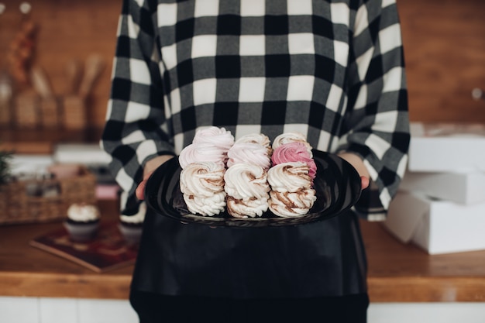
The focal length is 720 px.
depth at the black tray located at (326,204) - 102 cm
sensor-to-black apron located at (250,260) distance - 105 cm
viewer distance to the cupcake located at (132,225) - 133 cm
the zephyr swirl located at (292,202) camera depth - 103 cm
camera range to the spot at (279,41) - 115 cm
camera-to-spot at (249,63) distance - 114 cm
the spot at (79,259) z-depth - 125 cm
